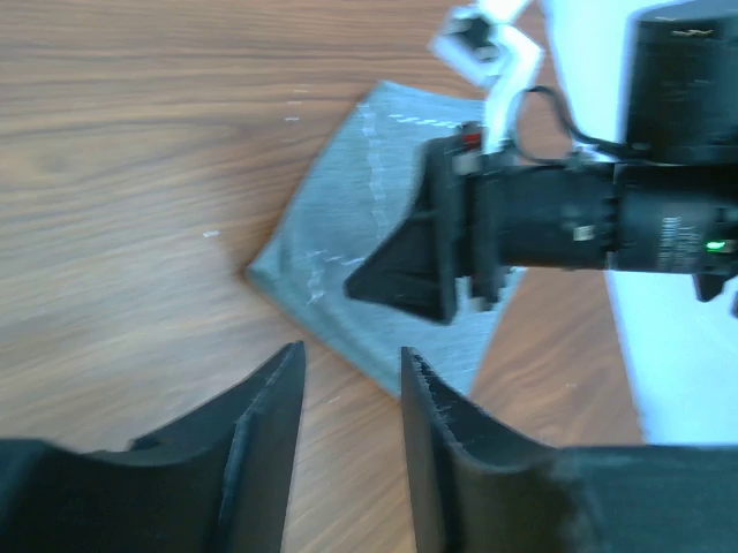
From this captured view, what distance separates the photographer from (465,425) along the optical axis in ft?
0.270

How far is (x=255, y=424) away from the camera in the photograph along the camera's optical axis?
0.274 feet

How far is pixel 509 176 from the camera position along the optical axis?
0.237m

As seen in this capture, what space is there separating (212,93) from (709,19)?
11.29 inches

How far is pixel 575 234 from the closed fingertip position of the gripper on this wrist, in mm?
140

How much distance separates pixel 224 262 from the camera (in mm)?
312

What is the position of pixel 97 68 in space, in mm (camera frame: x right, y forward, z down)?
(-173, 276, -132)

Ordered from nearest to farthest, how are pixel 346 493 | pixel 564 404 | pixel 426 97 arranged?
pixel 346 493 → pixel 426 97 → pixel 564 404

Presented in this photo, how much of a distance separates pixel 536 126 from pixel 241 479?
0.580 meters

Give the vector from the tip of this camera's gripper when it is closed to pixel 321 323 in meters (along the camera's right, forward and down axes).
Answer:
(-0.033, 0.189, 0.008)

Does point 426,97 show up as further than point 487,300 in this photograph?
Yes

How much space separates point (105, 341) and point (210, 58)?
0.680 feet

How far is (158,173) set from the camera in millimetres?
292

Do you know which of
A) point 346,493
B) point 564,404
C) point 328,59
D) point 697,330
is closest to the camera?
point 346,493

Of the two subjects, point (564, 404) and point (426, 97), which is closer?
point (426, 97)

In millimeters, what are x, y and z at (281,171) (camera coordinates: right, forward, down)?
(-73, 345, -84)

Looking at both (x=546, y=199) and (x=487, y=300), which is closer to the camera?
(x=546, y=199)

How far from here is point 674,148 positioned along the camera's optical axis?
0.187m

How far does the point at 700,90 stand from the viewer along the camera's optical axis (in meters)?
0.172

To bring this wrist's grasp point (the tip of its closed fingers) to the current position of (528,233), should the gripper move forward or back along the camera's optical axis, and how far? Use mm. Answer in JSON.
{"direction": "forward", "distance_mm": 84}

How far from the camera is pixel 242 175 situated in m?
0.326

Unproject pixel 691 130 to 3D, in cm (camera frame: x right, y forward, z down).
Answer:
(12.8, 18.0, -6.1)

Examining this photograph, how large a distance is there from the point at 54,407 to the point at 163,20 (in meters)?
0.256

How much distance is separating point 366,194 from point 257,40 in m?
0.144

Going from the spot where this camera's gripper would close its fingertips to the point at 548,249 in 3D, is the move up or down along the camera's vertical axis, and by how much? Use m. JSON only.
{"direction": "up", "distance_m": 0.040}

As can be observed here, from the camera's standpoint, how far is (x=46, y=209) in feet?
0.834

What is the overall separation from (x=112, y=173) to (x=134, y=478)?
0.286 metres
